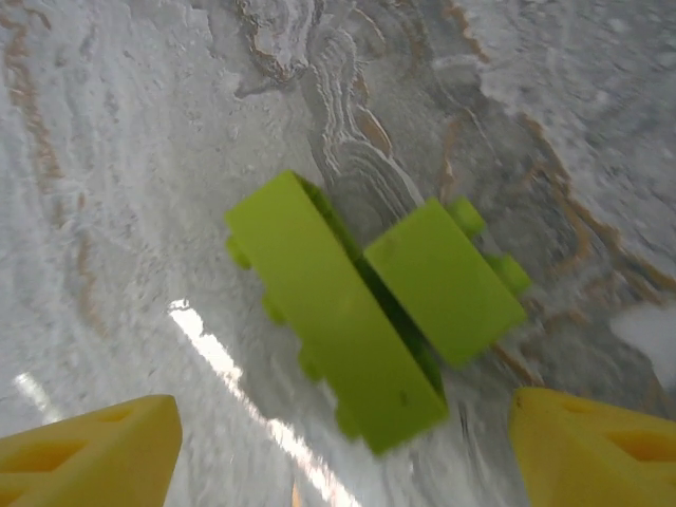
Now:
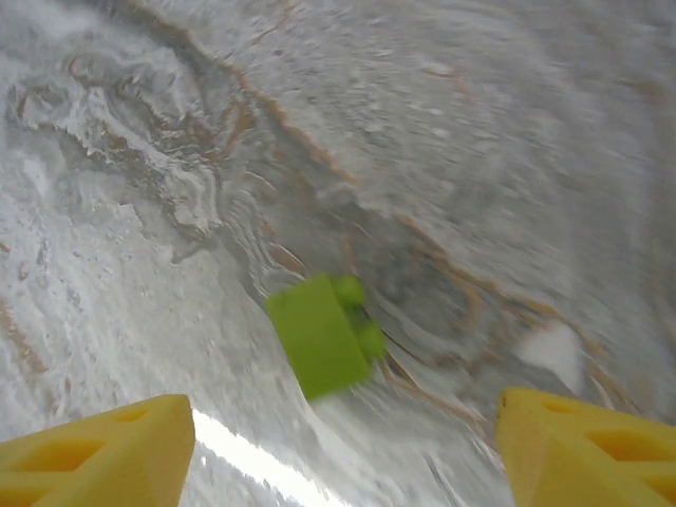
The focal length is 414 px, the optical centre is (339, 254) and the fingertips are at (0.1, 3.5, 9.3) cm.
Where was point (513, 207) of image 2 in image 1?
[675, 147]
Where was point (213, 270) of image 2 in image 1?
[281, 119]
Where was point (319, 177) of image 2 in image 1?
[443, 41]
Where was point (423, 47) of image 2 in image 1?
out of view
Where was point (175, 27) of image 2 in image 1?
out of view
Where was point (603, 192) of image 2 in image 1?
out of view
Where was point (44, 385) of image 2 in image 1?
[56, 193]
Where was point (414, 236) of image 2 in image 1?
[537, 147]
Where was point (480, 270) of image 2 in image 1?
[603, 213]
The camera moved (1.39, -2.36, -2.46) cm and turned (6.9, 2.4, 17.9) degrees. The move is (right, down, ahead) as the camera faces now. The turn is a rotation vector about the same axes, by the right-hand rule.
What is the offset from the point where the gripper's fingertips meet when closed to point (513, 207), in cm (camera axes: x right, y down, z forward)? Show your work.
Match in image 1: (675, 147)
Lens distortion: small
With the camera's turn undone = (675, 147) rotated by (-6.9, -2.4, -17.9) degrees = (598, 112)
Shift in y = 112 - 207 = -95 px
Pixels from centre = 112 - 254 = -142 px
Depth = (focal length × move down - pixels from centre × move ahead) / shift = (414 × (-2.36) - (-142) × (-2.46)) / (-95) = (-977.04 - 349.32) / (-95) = -1326.36 / (-95) = 14.0 cm
Right of the camera = (x - centre x) × depth / focal length = (513 - 339) × 14.0 / 414 = 5.9 cm
Down from the camera = (y - centre y) × depth / focal length = (207 - 254) × 14.0 / 414 = -1.6 cm
From the fingertips = (right, down, depth) - fingertips = (5.9, -1.6, 14.0) - (0.1, 3.5, 9.3) = (5.8, -5.1, 4.7) cm
Between the fingers? no
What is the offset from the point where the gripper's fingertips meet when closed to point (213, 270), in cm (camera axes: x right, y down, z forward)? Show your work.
Match in image 1: (281, 119)
Lens distortion: small
With the camera's turn undone = (281, 119) rotated by (-6.9, -2.4, -17.9) degrees = (235, 197)
Shift in y = 197 - 270 = -73 px
Pixels from centre = 197 - 254 = -57 px
Depth = (focal length × move down - pixels from centre × move ahead) / shift = (414 × (-2.36) - (-57) × (-2.46)) / (-73) = (-977.04 - 140.22) / (-73) = -1117.26 / (-73) = 15.3 cm
Right of the camera = (x - centre x) × depth / focal length = (213 - 339) × 15.3 / 414 = -4.7 cm
Down from the camera = (y - centre y) × depth / focal length = (270 - 254) × 15.3 / 414 = 0.6 cm
From the fingertips = (right, down, depth) - fingertips = (-4.7, 0.6, 15.3) - (0.1, 3.5, 9.3) = (-4.8, -2.9, 6.0) cm
Between the fingers? no
